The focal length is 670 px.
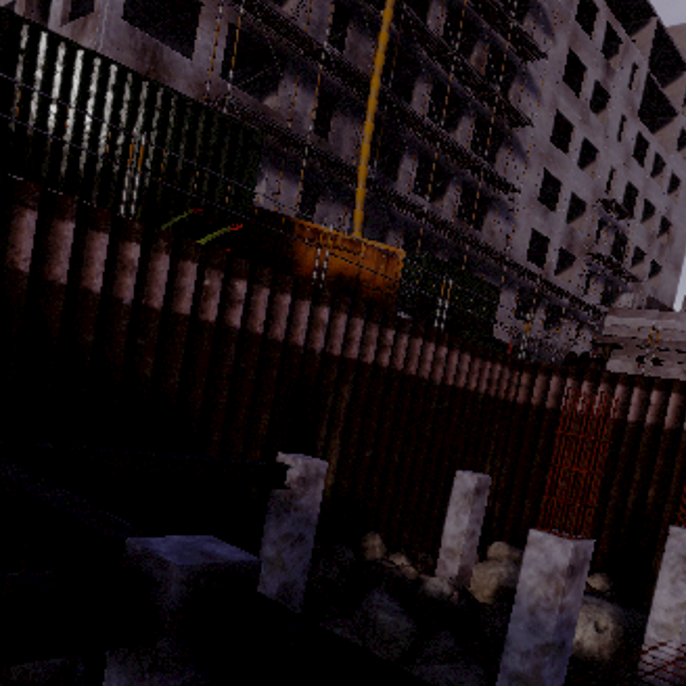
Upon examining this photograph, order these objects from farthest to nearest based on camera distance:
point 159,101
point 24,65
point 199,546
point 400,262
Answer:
point 400,262, point 159,101, point 24,65, point 199,546

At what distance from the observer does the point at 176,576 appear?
12.8ft

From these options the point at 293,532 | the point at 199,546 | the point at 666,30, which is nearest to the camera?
the point at 199,546

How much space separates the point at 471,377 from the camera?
58.7 ft

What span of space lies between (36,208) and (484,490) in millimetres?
9691

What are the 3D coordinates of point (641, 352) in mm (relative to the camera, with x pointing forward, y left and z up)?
(20020, -9283, -269)

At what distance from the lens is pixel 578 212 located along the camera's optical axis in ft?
173

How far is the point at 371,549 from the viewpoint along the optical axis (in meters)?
15.3

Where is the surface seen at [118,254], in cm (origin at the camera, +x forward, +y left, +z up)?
(1163, 341, 125)

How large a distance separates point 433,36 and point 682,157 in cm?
3904

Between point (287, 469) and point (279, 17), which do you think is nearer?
point (287, 469)

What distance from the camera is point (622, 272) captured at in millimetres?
54586

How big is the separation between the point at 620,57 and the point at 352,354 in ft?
158

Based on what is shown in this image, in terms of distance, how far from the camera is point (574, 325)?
171 ft

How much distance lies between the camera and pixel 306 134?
33507 millimetres

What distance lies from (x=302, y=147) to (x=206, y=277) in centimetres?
2122

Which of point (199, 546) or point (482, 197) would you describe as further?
point (482, 197)

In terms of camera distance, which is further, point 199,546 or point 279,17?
point 279,17

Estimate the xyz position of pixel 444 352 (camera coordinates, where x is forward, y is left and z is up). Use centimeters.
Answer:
(1693, -260, -29)

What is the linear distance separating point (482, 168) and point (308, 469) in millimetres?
33033

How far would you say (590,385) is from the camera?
17.7 meters

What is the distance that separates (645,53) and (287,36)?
3720 centimetres

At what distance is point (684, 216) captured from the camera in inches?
2529
